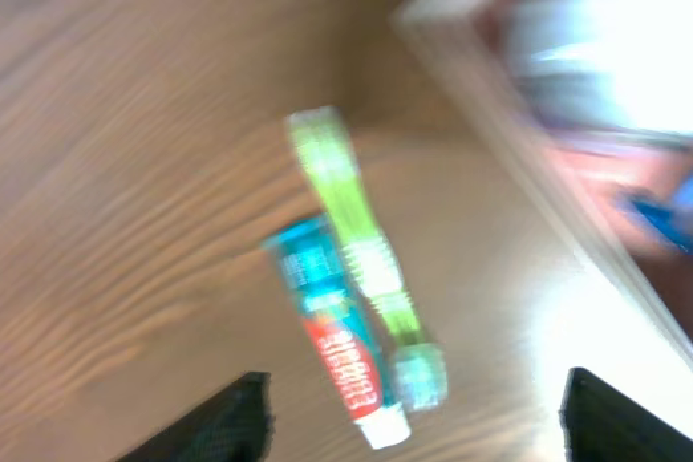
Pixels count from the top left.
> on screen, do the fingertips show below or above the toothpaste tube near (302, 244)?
Below.
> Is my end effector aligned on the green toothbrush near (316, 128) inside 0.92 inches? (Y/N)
N.
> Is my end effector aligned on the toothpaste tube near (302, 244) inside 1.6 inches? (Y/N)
N.
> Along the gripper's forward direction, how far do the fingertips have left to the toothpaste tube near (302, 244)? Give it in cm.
16.8
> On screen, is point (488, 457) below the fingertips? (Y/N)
Y.
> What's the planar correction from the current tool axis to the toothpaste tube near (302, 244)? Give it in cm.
left: 6.4; down: 4.8
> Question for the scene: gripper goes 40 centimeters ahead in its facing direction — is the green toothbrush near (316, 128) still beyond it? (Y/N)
N.
